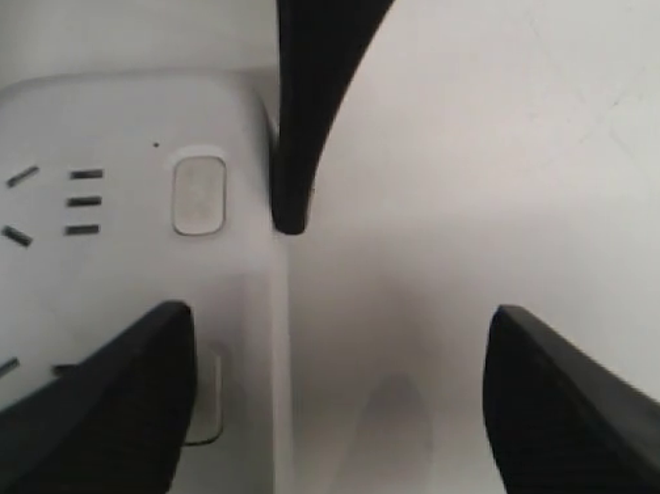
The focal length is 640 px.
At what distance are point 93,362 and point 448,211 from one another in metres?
0.10

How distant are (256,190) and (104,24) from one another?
8.2 cm

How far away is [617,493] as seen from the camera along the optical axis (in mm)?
72

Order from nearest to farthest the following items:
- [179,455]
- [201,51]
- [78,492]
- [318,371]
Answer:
1. [78,492]
2. [179,455]
3. [318,371]
4. [201,51]

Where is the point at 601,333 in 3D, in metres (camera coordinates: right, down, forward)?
(0.065, 0.020, 0.157)

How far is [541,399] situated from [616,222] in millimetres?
84

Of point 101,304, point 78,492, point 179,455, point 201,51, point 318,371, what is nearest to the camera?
point 78,492

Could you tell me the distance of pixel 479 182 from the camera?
168 mm

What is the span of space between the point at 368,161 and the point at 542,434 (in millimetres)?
92

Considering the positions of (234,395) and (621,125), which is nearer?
(234,395)

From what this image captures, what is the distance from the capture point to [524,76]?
17.4 centimetres

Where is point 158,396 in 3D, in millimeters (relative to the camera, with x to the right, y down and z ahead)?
(-26, 23, 102)

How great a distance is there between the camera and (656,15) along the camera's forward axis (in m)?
0.18

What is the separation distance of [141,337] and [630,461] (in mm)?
68

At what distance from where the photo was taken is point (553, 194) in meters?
0.17

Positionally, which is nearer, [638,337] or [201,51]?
[638,337]

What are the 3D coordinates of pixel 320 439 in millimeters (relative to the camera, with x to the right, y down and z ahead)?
(-2, 45, 155)

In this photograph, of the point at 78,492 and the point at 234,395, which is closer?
the point at 78,492

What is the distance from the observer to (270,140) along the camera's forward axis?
5.90 inches

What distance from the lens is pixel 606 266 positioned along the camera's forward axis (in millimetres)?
160

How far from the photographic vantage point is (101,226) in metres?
0.14

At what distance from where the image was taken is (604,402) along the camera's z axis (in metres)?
0.08

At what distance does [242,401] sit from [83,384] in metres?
0.05
